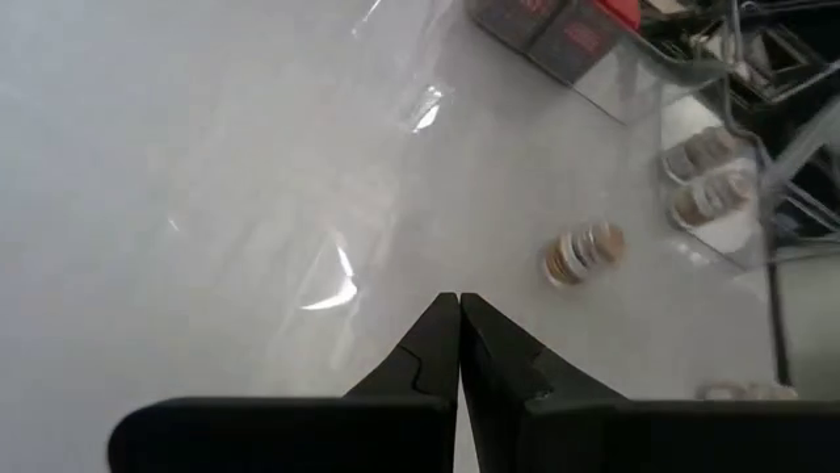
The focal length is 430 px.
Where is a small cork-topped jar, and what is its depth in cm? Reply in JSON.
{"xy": [587, 248], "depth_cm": 30.0}
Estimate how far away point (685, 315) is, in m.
0.387
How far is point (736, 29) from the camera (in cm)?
40.0
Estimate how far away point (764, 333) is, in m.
0.428
